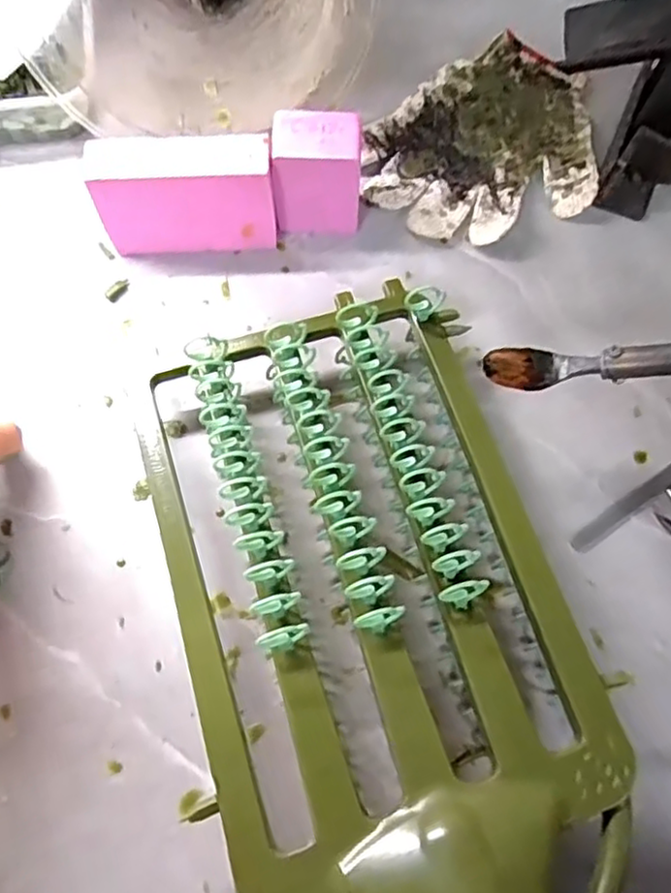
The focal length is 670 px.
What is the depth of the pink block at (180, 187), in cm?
42.5
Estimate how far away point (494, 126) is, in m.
0.470
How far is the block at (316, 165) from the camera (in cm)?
43.3
